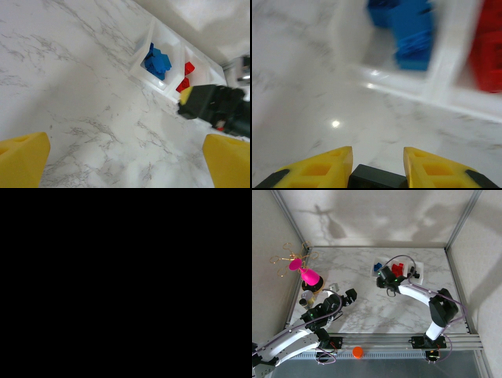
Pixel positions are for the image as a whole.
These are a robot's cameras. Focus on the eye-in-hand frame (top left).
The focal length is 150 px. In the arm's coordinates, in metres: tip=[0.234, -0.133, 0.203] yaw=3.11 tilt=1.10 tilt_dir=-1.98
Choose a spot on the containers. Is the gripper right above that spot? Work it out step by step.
Containers: pixel (154, 83)
Where the gripper would land: (54, 156)
Error right in the image ≈ 0.193 m
Error up in the image ≈ 0.179 m
Image right, in the arm's axes = (cos(yaw), sin(yaw)) = (cos(3.11), sin(3.11)) = (-1.000, 0.032)
Image up, in the arm's axes = (-sin(yaw), cos(yaw)) = (-0.032, -1.000)
Move = error right * image right + error up * image up = 0.193 * (-1.000, 0.032) + 0.179 * (-0.032, -1.000) = (-0.199, -0.173) m
Target = tip + move = (0.234, -0.133) + (-0.199, -0.173) = (0.035, -0.306) m
Length of the move = sqrt((-0.199)^2 + (-0.173)^2) = 0.264 m
Lined up (within 0.02 m)? 0.264 >= 0.02, so no
